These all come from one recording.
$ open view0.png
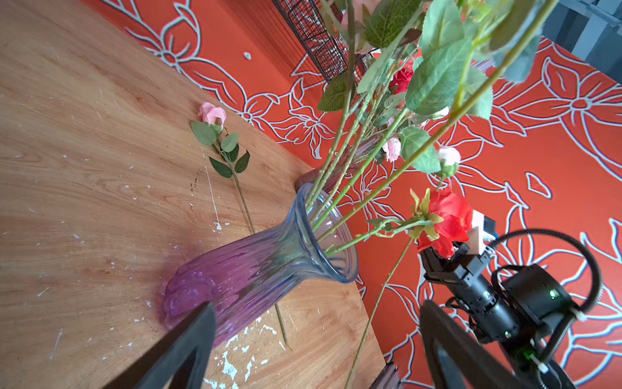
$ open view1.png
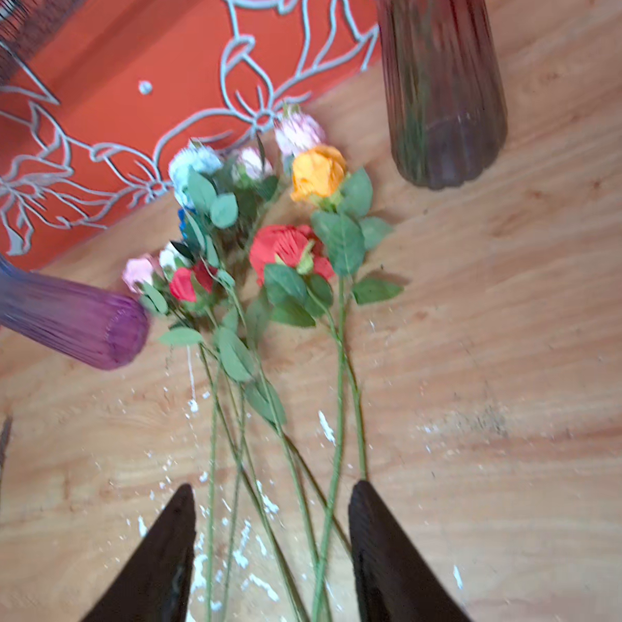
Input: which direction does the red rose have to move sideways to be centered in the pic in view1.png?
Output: right
